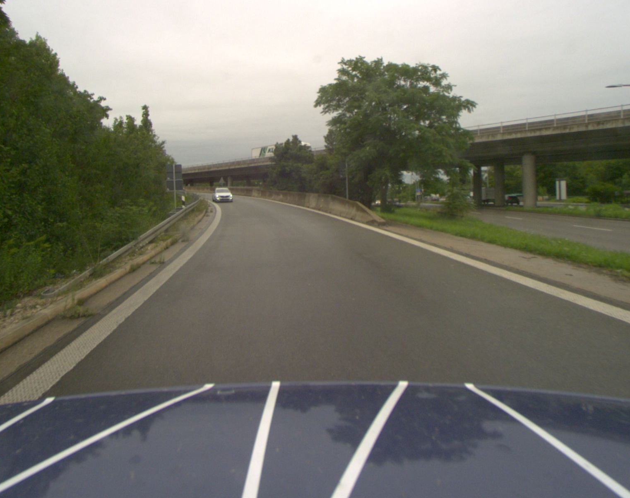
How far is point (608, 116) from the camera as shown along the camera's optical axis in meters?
34.4

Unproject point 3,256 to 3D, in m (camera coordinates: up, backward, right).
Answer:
(-0.14, -6.03, -5.36)

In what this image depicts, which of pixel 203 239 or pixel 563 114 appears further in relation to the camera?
pixel 563 114

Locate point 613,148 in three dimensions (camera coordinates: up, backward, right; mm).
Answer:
(10862, -42278, 31291)

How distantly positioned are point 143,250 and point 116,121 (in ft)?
28.5

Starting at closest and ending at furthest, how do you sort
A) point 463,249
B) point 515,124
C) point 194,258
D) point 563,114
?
point 194,258 < point 463,249 < point 563,114 < point 515,124

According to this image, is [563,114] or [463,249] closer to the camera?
[463,249]

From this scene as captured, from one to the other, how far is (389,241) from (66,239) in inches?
326

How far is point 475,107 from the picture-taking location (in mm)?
19892

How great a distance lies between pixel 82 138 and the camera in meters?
9.26

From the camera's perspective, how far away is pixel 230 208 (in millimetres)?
27960

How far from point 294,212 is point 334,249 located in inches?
517

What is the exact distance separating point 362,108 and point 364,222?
29.2ft

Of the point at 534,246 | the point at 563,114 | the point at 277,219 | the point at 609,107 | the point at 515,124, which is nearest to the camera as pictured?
the point at 534,246

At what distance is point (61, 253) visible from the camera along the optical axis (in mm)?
7675

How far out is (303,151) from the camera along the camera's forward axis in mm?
41201

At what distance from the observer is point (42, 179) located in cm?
703

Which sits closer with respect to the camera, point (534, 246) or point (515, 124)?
point (534, 246)

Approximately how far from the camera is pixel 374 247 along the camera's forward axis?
1020 centimetres

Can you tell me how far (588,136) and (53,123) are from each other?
4396cm

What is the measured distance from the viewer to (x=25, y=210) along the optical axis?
6363mm

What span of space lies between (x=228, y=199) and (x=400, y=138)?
20.4 metres

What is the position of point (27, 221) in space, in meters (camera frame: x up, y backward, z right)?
(0.49, -6.65, -5.49)
